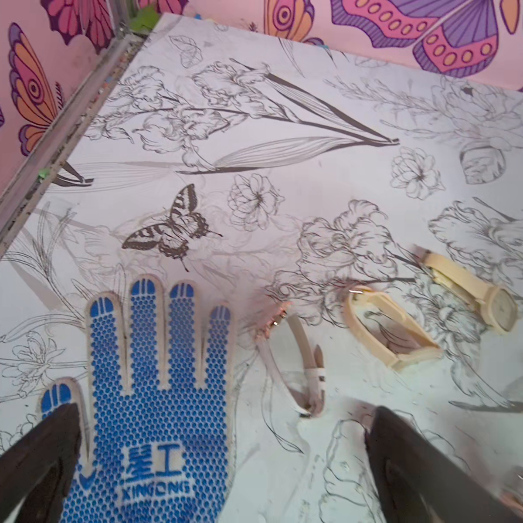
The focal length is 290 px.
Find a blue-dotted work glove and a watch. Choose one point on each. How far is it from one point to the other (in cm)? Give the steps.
Blue-dotted work glove: pixel (158, 478), depth ~ 19.5 cm
Watch: pixel (490, 298), depth ~ 24.7 cm
Gap across the image ~ 28.8 cm
Depth gap = 24.7 - 19.5 = 5.2 cm
Distance = sqrt(gap across the image**2 + depth gap**2) = sqrt(28.8**2 + 5.2**2) = 29.3 cm
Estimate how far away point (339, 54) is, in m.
0.39
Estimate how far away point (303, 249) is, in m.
0.27
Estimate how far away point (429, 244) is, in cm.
27.7
